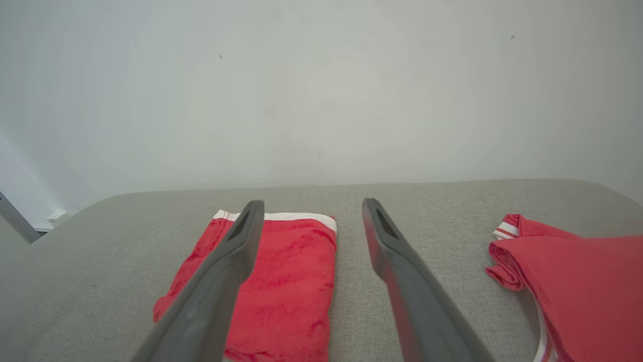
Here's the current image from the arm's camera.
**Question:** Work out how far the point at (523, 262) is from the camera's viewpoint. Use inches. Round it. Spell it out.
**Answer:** eight inches

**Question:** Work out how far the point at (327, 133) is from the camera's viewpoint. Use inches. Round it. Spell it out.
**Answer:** twenty-three inches

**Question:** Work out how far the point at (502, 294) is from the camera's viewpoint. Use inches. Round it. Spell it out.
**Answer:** nine inches

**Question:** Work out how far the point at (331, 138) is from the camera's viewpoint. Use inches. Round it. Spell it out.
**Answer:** twenty-three inches

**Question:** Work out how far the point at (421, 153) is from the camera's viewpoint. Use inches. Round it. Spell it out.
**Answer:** twenty-two inches

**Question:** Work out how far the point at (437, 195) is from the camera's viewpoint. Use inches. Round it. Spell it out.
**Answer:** fifteen inches

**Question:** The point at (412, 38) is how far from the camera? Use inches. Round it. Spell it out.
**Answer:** seventeen inches

